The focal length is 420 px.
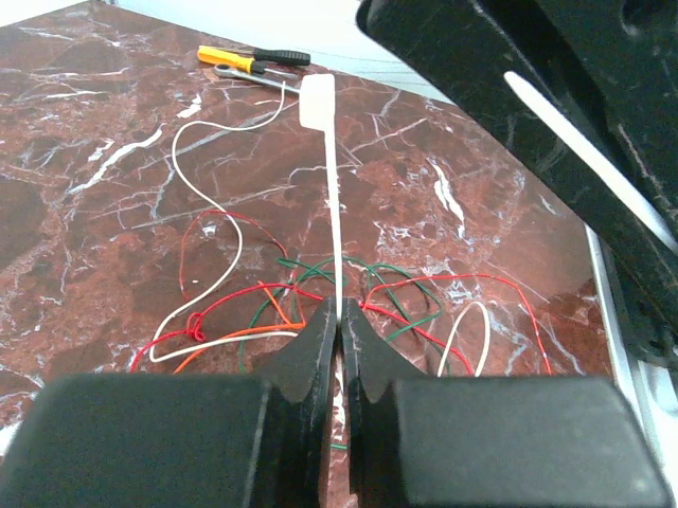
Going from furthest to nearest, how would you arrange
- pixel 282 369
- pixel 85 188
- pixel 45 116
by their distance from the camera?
pixel 45 116 > pixel 85 188 > pixel 282 369

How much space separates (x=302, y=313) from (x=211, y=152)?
19.7cm

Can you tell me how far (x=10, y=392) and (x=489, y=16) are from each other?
27.0 cm

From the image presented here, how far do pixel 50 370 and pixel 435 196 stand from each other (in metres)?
0.327

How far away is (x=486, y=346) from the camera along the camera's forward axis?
286mm

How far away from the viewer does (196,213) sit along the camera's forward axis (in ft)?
1.076

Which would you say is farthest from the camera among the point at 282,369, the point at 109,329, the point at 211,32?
the point at 211,32

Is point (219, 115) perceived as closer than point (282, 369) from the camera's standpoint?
No

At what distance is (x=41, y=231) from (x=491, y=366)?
324mm

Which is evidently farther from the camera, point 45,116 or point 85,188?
point 45,116

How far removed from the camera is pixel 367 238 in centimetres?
34.0

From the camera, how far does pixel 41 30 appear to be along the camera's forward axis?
19.74 inches

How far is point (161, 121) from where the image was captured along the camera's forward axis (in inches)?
16.07

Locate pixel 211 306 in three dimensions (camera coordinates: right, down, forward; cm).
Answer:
(-8.4, 3.3, 27.0)

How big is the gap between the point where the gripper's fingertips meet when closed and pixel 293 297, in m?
0.140

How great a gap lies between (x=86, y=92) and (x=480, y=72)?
457 mm

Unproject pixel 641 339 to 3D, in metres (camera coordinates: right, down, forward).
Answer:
(0.218, 0.061, 0.297)

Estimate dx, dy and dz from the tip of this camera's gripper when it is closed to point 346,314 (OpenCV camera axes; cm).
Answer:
(0.8, 0.0, -2.5)

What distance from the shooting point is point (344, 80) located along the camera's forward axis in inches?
21.25

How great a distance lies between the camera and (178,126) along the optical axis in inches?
16.04

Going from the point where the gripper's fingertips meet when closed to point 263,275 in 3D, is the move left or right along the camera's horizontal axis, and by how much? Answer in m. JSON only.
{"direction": "left", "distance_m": 0.049}

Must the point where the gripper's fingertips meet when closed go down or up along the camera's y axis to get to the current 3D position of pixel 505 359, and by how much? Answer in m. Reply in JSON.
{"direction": "down", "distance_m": 0.053}

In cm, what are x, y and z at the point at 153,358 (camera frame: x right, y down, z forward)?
(-10.9, 6.0, 23.9)

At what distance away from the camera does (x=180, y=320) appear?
260 millimetres

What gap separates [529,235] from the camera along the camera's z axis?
380 millimetres

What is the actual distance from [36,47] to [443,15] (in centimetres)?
56.3

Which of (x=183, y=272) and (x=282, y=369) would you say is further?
(x=183, y=272)
